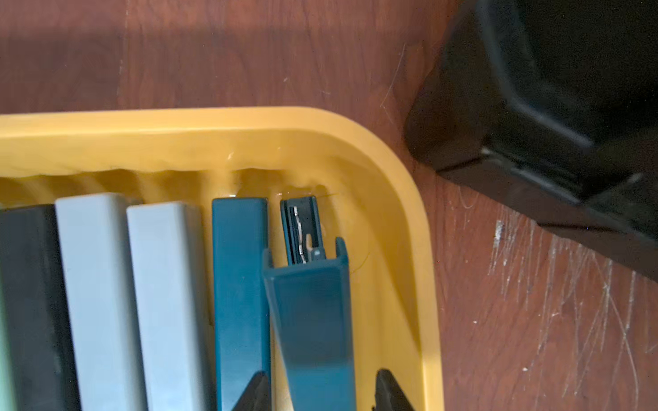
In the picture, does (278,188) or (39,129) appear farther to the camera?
(278,188)

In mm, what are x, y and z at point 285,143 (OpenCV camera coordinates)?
(-19, -25, 131)

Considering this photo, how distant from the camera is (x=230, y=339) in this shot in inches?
5.74

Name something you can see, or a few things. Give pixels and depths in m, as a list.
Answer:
- yellow storage box (188, 131): 0.114 m
- toolbox (314, 349): 0.117 m

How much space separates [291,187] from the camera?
18.2 cm

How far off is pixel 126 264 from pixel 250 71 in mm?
122

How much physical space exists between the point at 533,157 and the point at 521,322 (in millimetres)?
147

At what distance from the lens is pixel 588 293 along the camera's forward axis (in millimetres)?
194

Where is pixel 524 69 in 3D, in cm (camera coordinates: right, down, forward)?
(4.8, -3.1, 7.5)

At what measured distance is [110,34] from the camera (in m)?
0.182

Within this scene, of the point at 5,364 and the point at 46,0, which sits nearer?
the point at 5,364

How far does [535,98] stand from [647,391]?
0.244 m

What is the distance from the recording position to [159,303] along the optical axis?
14.2cm

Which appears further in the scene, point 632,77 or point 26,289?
point 26,289

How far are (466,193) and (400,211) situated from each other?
0.091 meters

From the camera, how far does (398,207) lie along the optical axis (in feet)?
0.399

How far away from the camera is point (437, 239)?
18.9cm

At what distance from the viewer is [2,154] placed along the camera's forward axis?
0.126m
